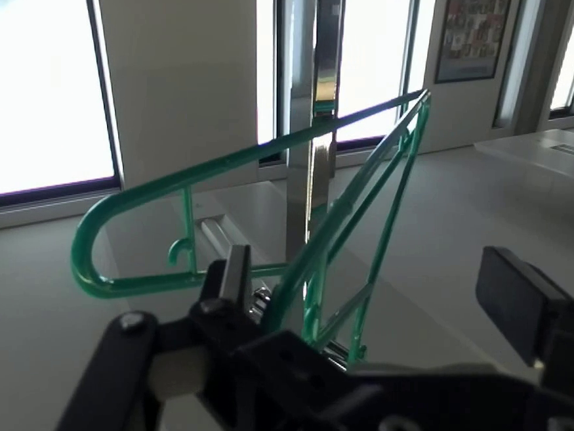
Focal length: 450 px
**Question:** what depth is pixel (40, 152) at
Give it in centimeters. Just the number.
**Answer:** 337.1

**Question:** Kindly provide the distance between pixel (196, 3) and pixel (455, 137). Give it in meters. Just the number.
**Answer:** 3.218

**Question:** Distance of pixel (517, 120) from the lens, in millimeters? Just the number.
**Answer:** 5217

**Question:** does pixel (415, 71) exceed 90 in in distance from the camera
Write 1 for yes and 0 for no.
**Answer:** 1

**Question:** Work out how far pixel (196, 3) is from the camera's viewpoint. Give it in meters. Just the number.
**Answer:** 3.185

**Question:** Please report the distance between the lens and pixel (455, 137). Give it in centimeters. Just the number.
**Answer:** 506.0

